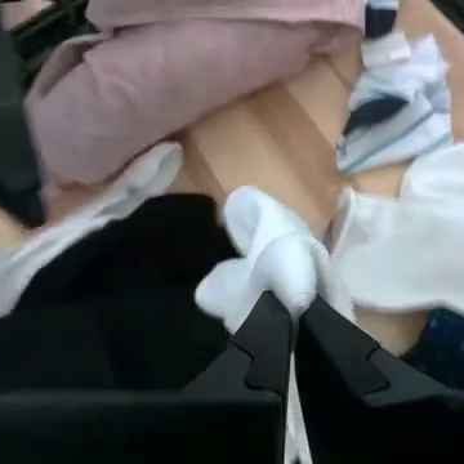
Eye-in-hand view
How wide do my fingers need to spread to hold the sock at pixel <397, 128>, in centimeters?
around 7 cm
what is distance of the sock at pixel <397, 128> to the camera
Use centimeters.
around 30 cm
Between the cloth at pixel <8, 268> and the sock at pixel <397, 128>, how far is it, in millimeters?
around 304 mm
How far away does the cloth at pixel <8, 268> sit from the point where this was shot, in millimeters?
around 308 mm
